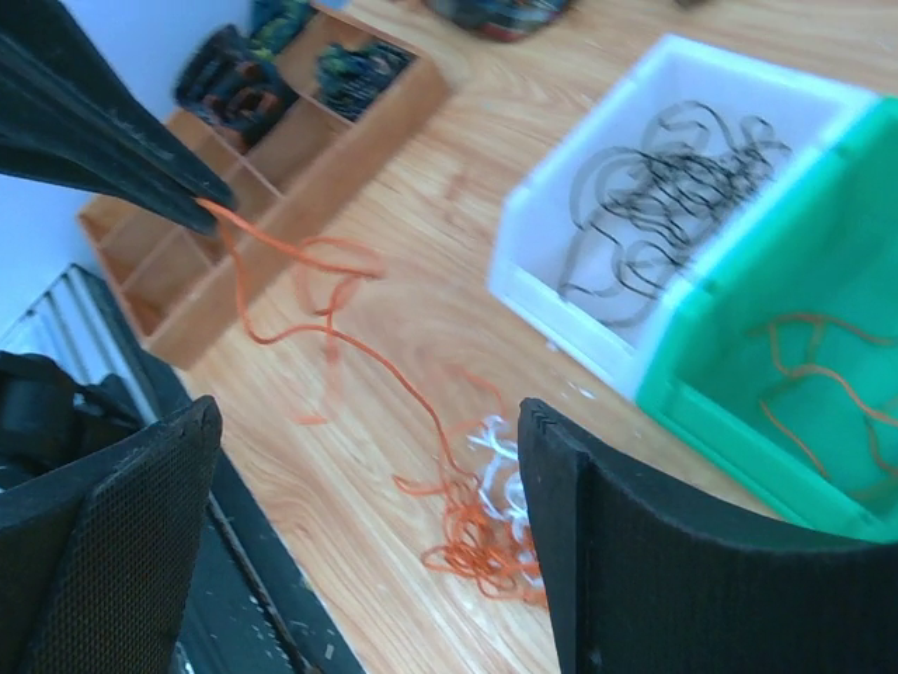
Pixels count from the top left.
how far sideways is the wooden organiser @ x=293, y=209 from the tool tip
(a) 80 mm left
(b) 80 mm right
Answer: (a) 80 mm left
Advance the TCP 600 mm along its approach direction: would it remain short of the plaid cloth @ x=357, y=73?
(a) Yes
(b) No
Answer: (b) No
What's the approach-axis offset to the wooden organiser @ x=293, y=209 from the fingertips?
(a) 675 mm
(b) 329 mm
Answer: (b) 329 mm
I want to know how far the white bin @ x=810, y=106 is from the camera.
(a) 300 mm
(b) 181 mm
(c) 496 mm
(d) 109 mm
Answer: (a) 300 mm
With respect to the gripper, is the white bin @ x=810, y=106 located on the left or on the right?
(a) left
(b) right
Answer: (b) right
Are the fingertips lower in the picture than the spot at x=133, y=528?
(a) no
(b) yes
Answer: (a) no
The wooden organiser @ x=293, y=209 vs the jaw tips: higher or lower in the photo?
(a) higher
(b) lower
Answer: (a) higher
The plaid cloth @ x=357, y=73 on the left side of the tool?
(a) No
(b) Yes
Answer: (b) Yes
